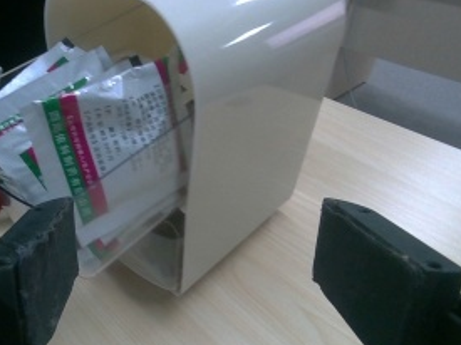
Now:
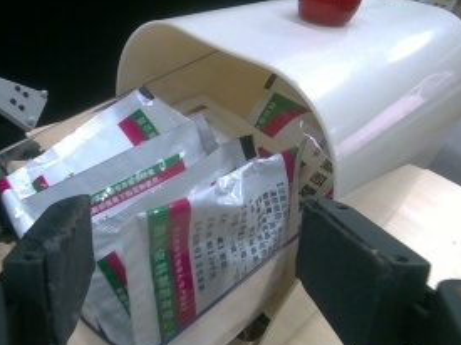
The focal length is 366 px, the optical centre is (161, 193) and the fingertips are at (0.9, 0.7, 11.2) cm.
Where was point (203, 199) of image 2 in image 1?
[86, 92]
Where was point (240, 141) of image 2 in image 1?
[130, 61]
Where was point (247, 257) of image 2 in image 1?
[138, 144]
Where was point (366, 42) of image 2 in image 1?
out of view
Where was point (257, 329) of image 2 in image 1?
[179, 228]
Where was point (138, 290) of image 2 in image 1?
[48, 167]
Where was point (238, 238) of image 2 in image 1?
[127, 129]
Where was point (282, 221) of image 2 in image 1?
[164, 116]
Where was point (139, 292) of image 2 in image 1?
[50, 168]
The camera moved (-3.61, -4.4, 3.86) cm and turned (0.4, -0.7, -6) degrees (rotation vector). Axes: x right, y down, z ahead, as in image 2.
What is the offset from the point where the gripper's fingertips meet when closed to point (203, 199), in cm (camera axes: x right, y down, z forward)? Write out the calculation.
Match in image 1: (86, 92)
Lens distortion: small
Corrected for the turn = (86, 92) rotated by (-0.4, 0.7, 6) degrees = (102, 88)
Disparity in y = 88 - 199 = -111 px
Pixels from centre = 88 - 193 = -105 px
Depth = (focal length × move down - pixels from centre × move ahead) / disparity = (366 × (-4.4) - (-105) × 3.86) / (-111) = (-1610.4 - (-405.3)) / (-111) = -1205.1 / (-111) = 10.9 cm
Right of the camera = (x - centre x) × depth / focal length = (203 - 161) × 10.9 / 366 = 1.3 cm
Down from the camera = (y - centre y) × depth / focal length = (199 - 193) × 10.9 / 366 = 0.2 cm
Offset = (right, down, depth) - fingertips = (1.3, 0.2, 10.9) - (0.9, 0.7, 11.2) = (0.4, -0.5, -0.3) cm
Between the fingers? yes
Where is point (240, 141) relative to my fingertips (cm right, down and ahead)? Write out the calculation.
Match in image 1: (130, 61)
Lens distortion: small
Corrected for the turn = (130, 61) rotated by (-0.4, 0.7, 6) degrees = (148, 62)
Disparity in x = 148 - 240 = -92 px
Pixels from centre = 148 - 161 = -13 px
Depth = (focal length × move right - pixels from centre × move ahead) / disparity = (366 × (-3.61) - (-13) × 3.86) / (-92) = (-1321.26 - (-50.18)) / (-92) = -1271.08 / (-92) = 13.8 cm
Right of the camera = (x - centre x) × depth / focal length = (240 - 161) × 13.8 / 366 = 3.0 cm
Down from the camera = (y - centre y) × depth / focal length = (141 - 193) × 13.8 / 366 = -2.0 cm
Offset = (right, down, depth) - fingertips = (3.0, -2.0, 13.8) - (0.9, 0.7, 11.2) = (2.1, -2.7, 2.6) cm
Between the fingers? no
